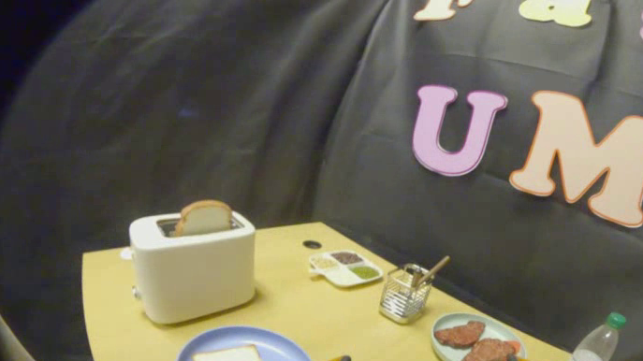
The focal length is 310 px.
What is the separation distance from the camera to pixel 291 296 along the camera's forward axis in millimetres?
623

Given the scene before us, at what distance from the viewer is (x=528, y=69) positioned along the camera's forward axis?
0.629m

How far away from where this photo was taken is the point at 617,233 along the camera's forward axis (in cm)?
42.2

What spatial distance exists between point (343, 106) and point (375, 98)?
13.4 centimetres

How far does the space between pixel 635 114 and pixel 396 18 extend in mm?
899

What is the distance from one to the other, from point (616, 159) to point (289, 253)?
87.2cm

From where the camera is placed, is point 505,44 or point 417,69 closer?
point 505,44

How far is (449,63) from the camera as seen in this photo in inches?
32.29

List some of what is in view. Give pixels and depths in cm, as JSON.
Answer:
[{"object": "toaster", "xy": [191, 269], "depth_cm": 44.4}, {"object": "blue plate", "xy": [279, 349], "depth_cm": 42.5}, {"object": "slice", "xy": [203, 217], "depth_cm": 47.2}]

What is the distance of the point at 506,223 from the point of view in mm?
650

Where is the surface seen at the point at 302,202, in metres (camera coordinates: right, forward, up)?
(-0.071, 1.161, -0.091)

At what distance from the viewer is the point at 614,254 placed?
1.374 ft

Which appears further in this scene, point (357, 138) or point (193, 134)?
point (357, 138)

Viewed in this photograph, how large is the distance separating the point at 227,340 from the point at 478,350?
461 mm

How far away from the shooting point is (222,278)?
0.489 m

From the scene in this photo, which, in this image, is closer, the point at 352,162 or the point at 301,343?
the point at 301,343

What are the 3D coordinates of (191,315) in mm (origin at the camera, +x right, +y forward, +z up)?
(-252, 459, -238)

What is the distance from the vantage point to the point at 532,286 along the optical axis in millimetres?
573
